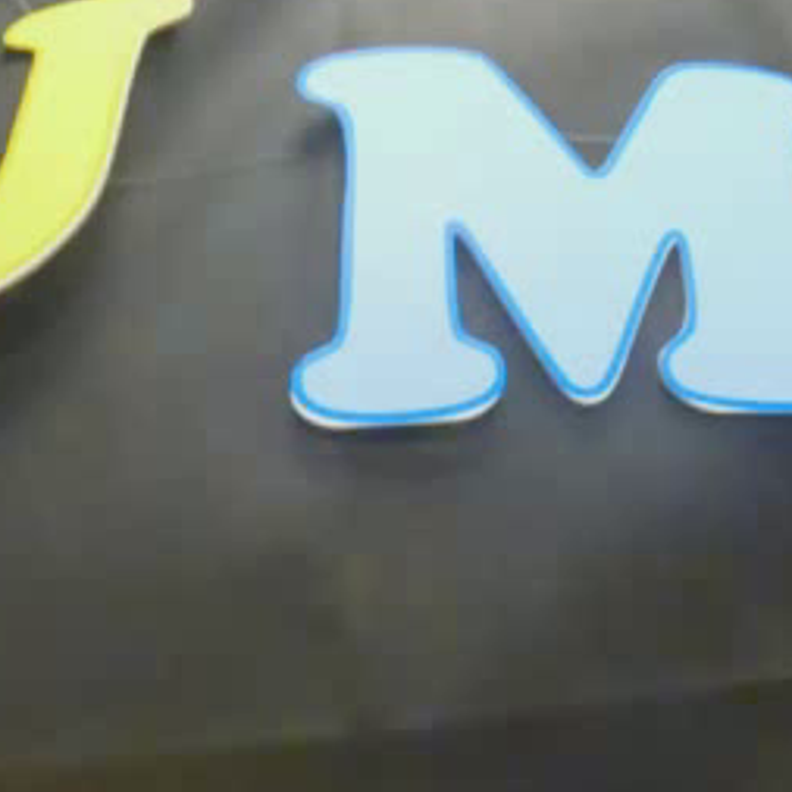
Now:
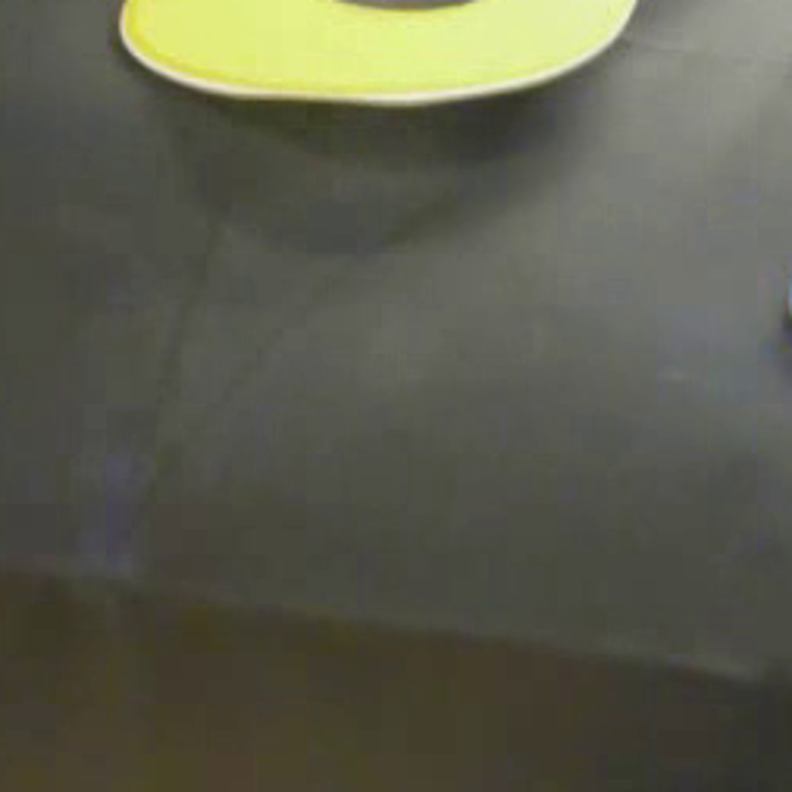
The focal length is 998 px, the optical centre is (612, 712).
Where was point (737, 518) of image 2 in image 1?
[296, 598]
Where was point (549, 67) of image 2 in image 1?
[44, 248]
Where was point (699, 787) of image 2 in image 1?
out of view
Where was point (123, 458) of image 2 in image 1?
out of view
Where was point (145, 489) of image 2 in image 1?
out of view
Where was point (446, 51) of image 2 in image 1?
out of view
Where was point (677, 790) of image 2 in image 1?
out of view
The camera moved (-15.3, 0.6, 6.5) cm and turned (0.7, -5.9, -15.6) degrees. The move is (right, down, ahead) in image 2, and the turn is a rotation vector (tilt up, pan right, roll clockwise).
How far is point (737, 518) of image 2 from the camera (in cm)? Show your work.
Match in image 1: (296, 598)
Lens distortion: too large to triangulate
Depth ≈ 46.8 cm
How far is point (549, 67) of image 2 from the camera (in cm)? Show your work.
Match in image 1: (44, 248)
Lens distortion: too large to triangulate
Depth ≈ 42.6 cm
